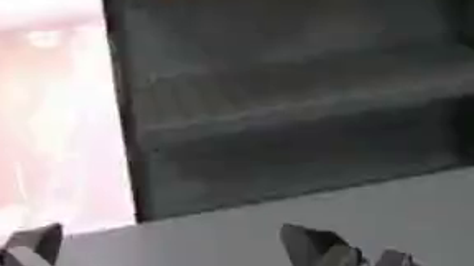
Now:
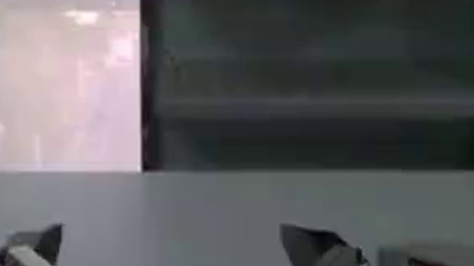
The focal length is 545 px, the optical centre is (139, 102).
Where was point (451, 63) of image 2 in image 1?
[420, 42]
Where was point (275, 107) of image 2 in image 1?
[258, 117]
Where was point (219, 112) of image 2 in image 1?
[203, 131]
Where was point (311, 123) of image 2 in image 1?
[293, 123]
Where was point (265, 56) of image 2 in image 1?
[238, 63]
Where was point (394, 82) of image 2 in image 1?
[369, 72]
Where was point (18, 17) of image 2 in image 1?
out of view
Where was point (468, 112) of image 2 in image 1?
[447, 93]
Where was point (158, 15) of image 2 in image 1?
[124, 38]
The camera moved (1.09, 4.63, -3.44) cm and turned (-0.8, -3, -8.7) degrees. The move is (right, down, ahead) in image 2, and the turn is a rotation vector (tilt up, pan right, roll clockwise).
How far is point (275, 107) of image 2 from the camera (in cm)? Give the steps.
In image 1: (258, 117)
Lens distortion: small
Without the rotation = (258, 117) rotated by (0.8, 3, 8.7) degrees = (285, 130)
Shift in y = 130 − 107 = 23 px
Pixels from centre = 130 − 102 = 28 px
Depth = (focal length × move down − pixels from centre × move ahead) ÷ shift = (545 × 4.63 − 28 × (-3.44)) ÷ 23 = (2523.35 − (-96.32)) ÷ 23 = 2619.67 ÷ 23 = 113.9 cm
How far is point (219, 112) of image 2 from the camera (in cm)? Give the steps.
In image 1: (203, 131)
Lens distortion: small
Without the rotation = (203, 131) rotated by (0.8, 3, 8.7) degrees = (227, 135)
Shift in y = 135 − 112 = 23 px
Pixels from centre = 135 − 102 = 33 px
Depth = (focal length × move down − pixels from centre × move ahead) ÷ shift = (545 × 4.63 − 33 × (-3.44)) ÷ 23 = (2523.35 − (-113.52)) ÷ 23 = 2636.87 ÷ 23 = 114.6 cm
